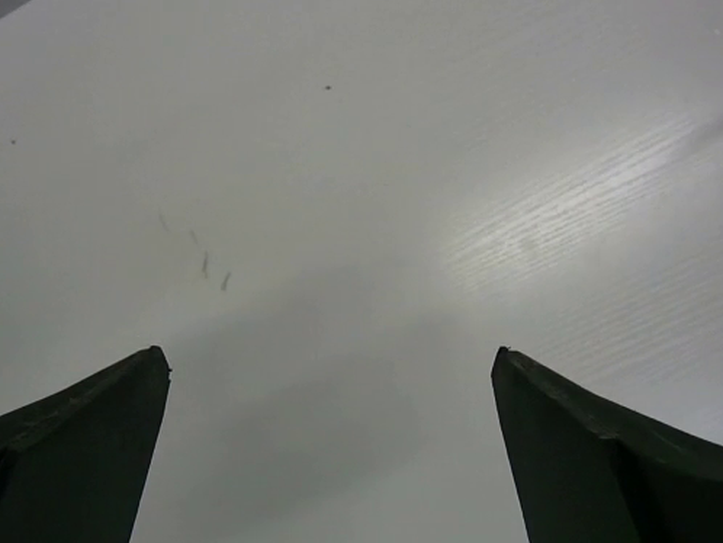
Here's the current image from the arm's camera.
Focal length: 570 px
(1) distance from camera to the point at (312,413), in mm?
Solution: The camera is 359 millimeters from the point at (312,413).
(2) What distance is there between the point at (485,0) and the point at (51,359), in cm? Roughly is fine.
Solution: I get 36 centimeters.
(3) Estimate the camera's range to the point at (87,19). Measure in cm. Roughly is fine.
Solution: Around 38 centimeters.
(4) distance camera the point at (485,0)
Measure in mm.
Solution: 355 millimeters from the camera.
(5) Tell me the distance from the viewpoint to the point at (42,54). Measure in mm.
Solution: The point at (42,54) sits about 382 millimeters away.
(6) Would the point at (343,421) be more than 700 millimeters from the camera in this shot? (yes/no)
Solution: No
